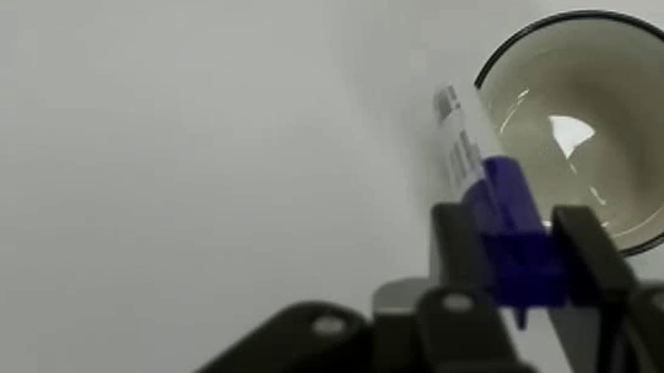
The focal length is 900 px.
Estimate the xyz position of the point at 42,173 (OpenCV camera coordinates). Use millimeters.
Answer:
(-146, -7, 459)

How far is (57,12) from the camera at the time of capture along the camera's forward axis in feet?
1.52

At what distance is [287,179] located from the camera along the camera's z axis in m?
0.44

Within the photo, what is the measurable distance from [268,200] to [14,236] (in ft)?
0.43

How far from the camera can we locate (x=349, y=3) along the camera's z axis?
44.5cm

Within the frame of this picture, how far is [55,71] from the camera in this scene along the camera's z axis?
462 mm

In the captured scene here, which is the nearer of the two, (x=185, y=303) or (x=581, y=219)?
(x=581, y=219)

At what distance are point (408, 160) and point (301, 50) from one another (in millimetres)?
76

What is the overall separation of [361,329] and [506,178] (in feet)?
0.24

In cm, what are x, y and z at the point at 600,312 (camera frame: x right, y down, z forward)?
(4.1, 1.9, 13.6)

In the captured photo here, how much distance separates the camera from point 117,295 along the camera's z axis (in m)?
0.45

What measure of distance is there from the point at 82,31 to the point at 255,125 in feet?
0.34

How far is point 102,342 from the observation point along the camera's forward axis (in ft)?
1.47

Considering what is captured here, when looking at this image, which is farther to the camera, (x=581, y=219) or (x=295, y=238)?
(x=295, y=238)

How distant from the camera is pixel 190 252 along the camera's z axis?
446 mm

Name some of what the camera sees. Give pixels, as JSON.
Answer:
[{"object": "cup", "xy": [646, 108]}]

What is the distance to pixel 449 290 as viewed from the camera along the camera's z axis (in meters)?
0.13
